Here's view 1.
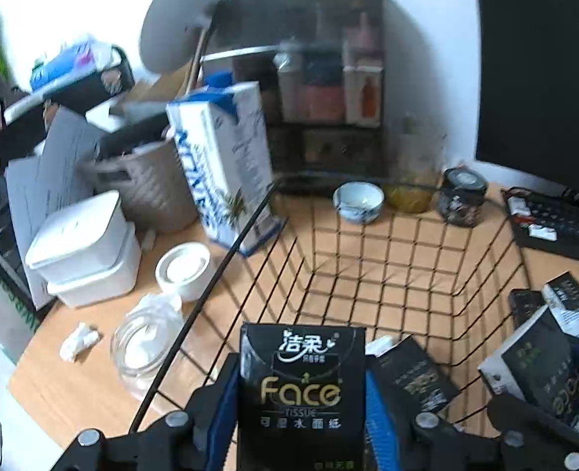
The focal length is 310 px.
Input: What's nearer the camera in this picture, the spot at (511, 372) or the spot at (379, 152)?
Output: The spot at (511, 372)
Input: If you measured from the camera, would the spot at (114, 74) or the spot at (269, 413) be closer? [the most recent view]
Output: The spot at (269, 413)
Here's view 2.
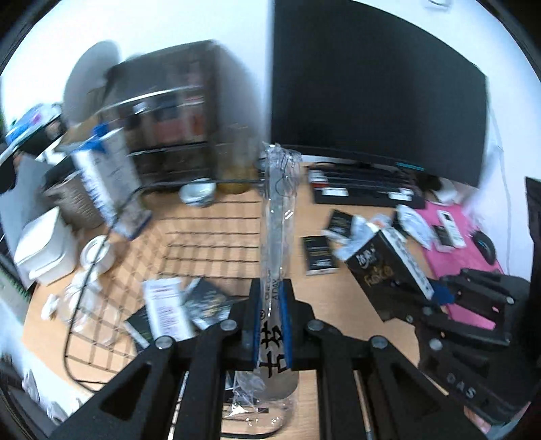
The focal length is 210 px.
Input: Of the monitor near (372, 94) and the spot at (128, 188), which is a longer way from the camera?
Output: The spot at (128, 188)
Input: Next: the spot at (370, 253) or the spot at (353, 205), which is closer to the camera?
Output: The spot at (370, 253)
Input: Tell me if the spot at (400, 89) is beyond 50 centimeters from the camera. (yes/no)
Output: No
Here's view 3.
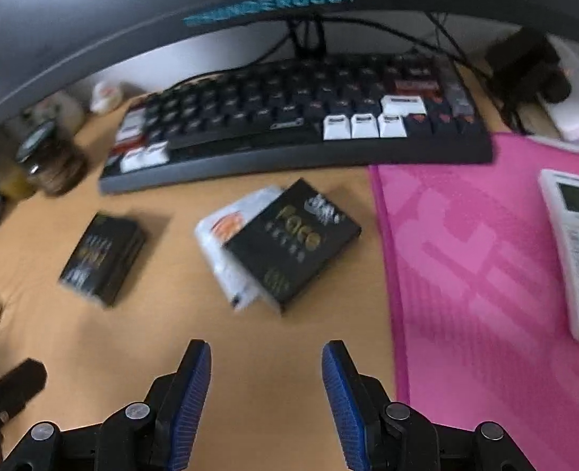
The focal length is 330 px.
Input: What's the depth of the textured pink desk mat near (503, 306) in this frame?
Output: Approximately 14.8 centimeters
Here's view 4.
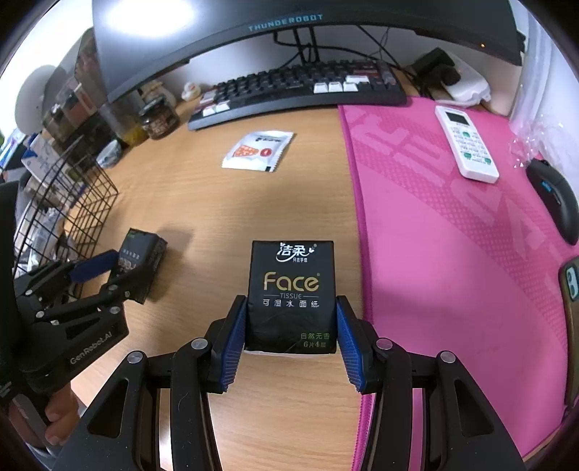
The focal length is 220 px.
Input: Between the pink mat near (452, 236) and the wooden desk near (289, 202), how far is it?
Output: Approximately 13.7 centimeters
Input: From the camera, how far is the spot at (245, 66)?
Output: Approximately 33.3 centimeters
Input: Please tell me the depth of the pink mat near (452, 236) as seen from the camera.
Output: Approximately 13.8 centimeters
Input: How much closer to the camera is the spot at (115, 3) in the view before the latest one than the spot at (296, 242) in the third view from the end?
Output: 23.9 centimeters
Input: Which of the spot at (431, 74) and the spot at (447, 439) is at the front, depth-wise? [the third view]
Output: The spot at (447, 439)
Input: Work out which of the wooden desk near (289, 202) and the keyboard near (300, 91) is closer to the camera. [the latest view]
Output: The wooden desk
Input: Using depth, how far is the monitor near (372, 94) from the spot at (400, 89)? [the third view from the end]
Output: Approximately 6.1 centimeters
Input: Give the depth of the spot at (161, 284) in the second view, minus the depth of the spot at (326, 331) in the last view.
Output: 13.0 centimeters
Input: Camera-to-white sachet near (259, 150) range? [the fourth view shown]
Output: Approximately 22.1 centimeters
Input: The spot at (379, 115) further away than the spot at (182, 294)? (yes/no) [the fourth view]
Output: Yes
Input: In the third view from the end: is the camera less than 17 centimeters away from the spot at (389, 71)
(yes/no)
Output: No
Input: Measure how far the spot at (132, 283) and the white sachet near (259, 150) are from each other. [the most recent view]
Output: Approximately 17.6 centimeters
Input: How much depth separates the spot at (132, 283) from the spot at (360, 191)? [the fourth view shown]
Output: Approximately 3.5 centimeters
